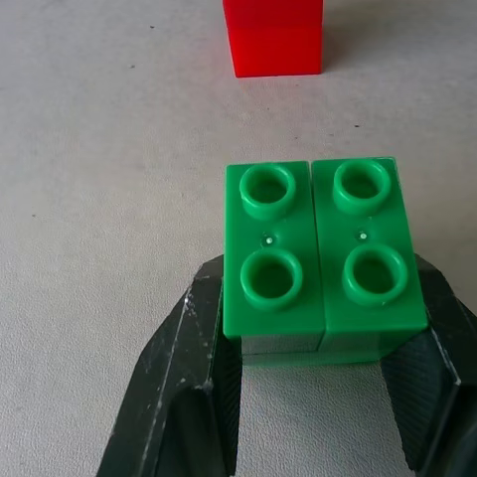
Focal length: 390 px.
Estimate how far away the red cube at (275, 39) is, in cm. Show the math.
Real size ≈ 3.4 cm
Edge pixels: (228, 39), (322, 39)
Size in the image = 322 − 228 = 94 px
Distance from the camera = focal length × real size / size in the image = 390 × 3.4 / 94 = 14.1 cm
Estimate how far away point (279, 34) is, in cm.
13.6
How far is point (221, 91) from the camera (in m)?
0.149
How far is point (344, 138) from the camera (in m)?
0.136
